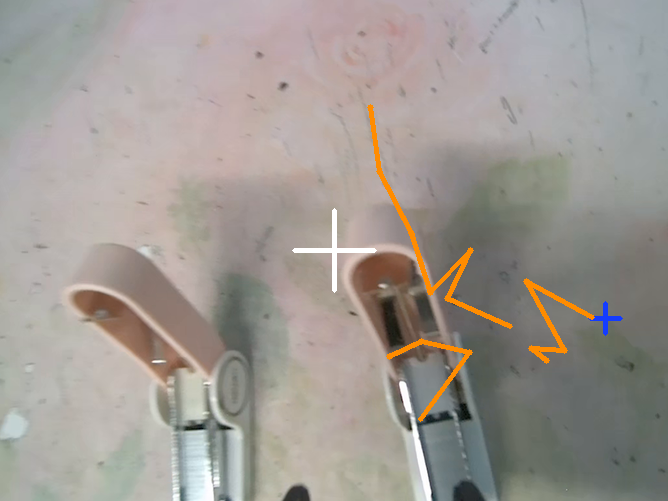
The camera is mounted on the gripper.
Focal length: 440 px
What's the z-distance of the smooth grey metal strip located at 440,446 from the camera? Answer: about 5.6 in
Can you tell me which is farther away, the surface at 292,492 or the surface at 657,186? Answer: the surface at 657,186
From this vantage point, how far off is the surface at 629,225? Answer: about 5.9 in
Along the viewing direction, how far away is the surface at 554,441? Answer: about 5.7 in
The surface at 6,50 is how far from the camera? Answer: about 10.8 in
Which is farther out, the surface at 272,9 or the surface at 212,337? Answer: the surface at 272,9
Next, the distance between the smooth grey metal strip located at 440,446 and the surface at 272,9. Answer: about 7.8 in
